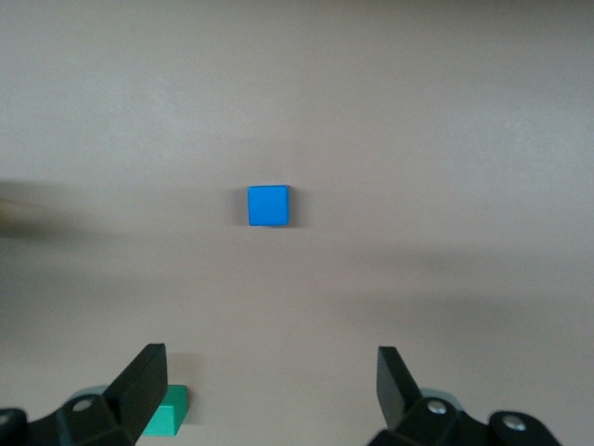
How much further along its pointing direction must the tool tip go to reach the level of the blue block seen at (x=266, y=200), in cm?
Around 30.0 centimeters to go.
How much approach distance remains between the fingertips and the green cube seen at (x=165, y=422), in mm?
The green cube seen at (x=165, y=422) is 314 millimeters ahead.
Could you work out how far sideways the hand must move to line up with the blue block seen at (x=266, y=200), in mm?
27 millimeters left, roughly.
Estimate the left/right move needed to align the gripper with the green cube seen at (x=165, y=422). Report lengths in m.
Estimate: 0.176 meters left.
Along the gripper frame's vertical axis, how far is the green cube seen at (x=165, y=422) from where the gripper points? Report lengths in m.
The up/down move of the end effector in its own frame that lines it up with the green cube seen at (x=165, y=422) is 0.258 meters down.
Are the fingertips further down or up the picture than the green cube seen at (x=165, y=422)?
The fingertips are further up in the picture.
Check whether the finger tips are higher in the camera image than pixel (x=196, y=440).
Yes.
